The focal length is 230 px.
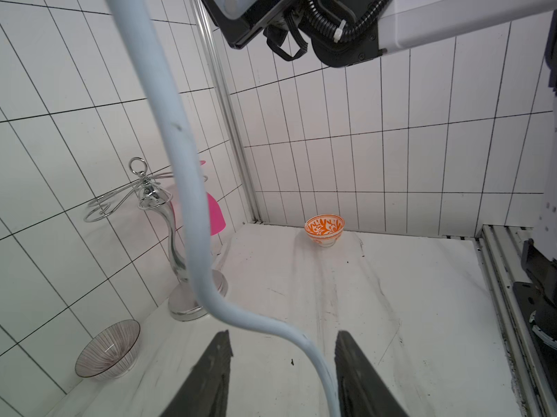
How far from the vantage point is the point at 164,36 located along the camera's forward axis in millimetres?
628

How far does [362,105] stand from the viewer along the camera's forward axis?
2.062 feet

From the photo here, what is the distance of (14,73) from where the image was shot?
0.383m

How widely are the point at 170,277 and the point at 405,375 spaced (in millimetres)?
500

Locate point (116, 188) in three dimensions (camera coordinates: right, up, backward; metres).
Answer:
(-0.332, 0.037, -0.477)

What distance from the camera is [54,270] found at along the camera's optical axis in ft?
1.351

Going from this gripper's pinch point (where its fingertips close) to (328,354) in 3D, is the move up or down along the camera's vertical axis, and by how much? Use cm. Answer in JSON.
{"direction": "down", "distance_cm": 21.1}

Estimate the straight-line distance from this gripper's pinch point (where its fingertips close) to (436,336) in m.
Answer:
0.446

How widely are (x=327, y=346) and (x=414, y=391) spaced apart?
154mm

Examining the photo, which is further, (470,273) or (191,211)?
(470,273)

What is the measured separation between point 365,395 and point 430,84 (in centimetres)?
64.4

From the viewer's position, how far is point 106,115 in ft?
1.528

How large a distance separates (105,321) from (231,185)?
0.500 m

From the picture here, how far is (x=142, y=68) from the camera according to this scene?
0.176 feet

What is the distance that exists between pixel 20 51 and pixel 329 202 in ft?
2.545

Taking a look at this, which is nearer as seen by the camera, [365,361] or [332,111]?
[365,361]

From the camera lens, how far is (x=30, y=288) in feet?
1.282

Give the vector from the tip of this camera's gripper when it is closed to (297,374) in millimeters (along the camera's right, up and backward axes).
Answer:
(34, -233, -333)

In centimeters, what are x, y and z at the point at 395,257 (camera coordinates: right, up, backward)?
(30.4, -12.0, -61.4)

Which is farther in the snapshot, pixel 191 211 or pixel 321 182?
pixel 321 182

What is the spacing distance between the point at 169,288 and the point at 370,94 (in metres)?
0.672

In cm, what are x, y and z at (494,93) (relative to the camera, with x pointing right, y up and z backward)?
(44.1, 22.1, -48.1)

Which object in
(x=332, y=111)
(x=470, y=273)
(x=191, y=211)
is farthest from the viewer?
(x=332, y=111)

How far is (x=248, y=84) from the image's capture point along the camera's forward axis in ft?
2.484

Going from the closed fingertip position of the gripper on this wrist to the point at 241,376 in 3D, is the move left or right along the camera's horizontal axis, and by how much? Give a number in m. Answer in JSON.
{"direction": "left", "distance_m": 0.072}

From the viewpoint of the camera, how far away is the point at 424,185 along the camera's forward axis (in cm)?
63.3

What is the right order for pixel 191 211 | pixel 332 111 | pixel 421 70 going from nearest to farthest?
pixel 191 211
pixel 421 70
pixel 332 111
